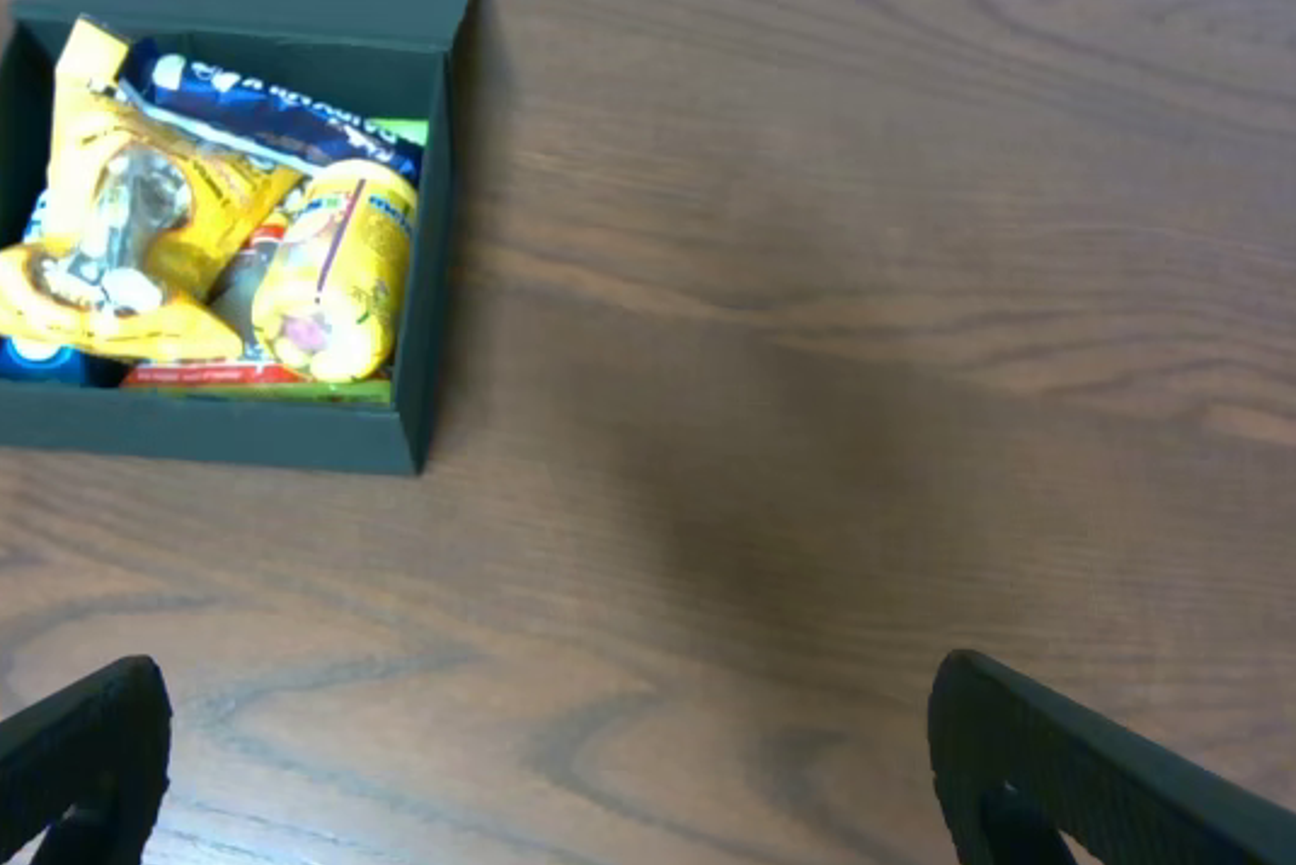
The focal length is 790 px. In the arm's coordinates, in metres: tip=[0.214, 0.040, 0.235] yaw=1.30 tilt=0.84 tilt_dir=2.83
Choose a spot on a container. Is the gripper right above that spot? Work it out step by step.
Container: at (134, 413)
Where the gripper would land: (511, 751)
Error right in the picture ≈ -0.155 m
Error up in the picture ≈ 0.123 m
Picture right, in the arm's axes = (cos(yaw), sin(yaw)) = (cos(1.30), sin(1.30)) = (0.267, 0.964)
Picture up, in the arm's axes = (-sin(yaw), cos(yaw)) = (-0.964, 0.267)
Move = error right * picture right + error up * picture up = -0.155 * (0.267, 0.964) + 0.123 * (-0.964, 0.267) = (-0.160, -0.117) m
New position = tip + move = (0.214, 0.040) + (-0.160, -0.117) = (0.054, -0.077) m
Length of the move = sqrt((-0.160)^2 + (-0.117)^2) = 0.198 m
Lined up (within 0.02 m)? 0.198 >= 0.02, so no
